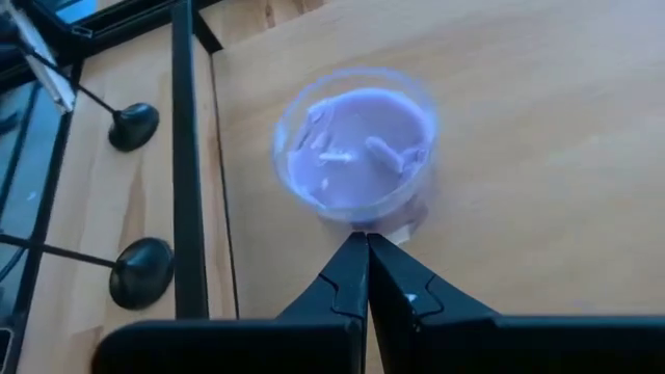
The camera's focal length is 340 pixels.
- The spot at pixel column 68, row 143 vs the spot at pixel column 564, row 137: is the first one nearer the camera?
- Nope
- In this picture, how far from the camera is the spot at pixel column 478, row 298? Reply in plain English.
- The z-distance from the camera to the spot at pixel column 478, row 298 is 0.112 meters.
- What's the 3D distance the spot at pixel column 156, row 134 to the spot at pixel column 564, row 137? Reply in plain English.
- A string stretched from the spot at pixel column 156, row 134 to the spot at pixel column 564, row 137 would measure 0.419 meters.
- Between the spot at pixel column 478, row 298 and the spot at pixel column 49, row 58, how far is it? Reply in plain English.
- The Euclidean distance from the spot at pixel column 49, row 58 to the spot at pixel column 478, row 298 measures 0.622 meters.
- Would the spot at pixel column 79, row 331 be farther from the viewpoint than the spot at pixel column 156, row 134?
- Nope
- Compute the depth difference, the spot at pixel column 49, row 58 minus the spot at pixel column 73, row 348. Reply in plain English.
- How much farther the spot at pixel column 49, row 58 is than the spot at pixel column 73, row 348 from the camera: 0.160 meters.
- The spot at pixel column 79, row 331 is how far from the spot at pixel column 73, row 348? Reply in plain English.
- The spot at pixel column 73, row 348 and the spot at pixel column 79, row 331 are 0.014 meters apart.
